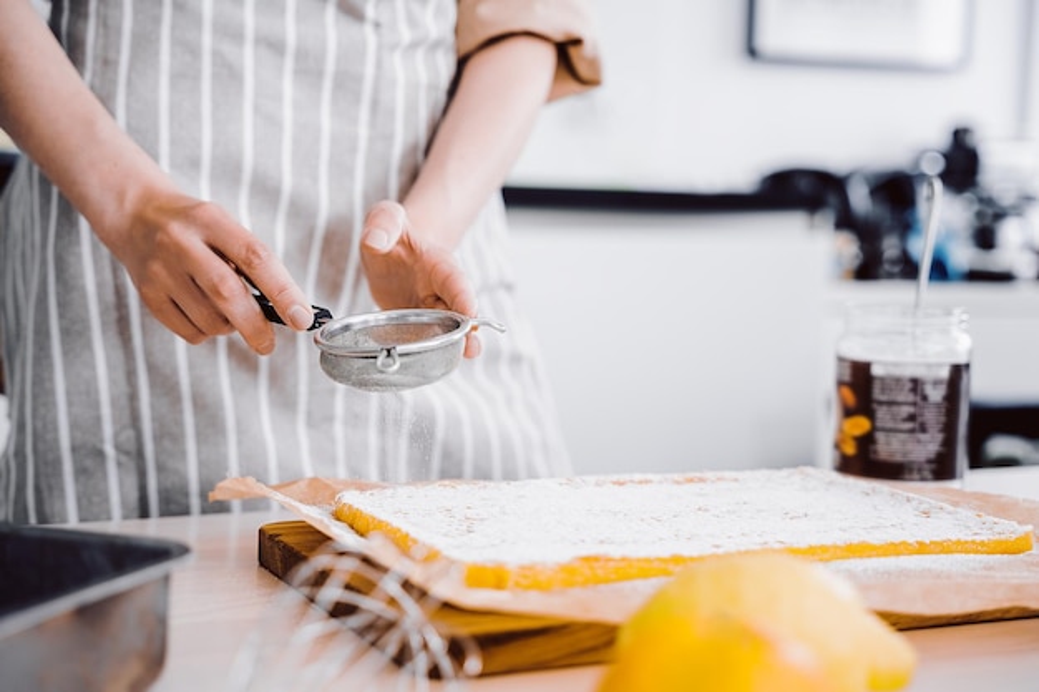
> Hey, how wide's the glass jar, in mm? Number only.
79
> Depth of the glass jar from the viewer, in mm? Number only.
1066
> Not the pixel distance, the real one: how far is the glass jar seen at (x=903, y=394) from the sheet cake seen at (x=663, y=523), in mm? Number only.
256
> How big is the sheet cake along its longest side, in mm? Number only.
340
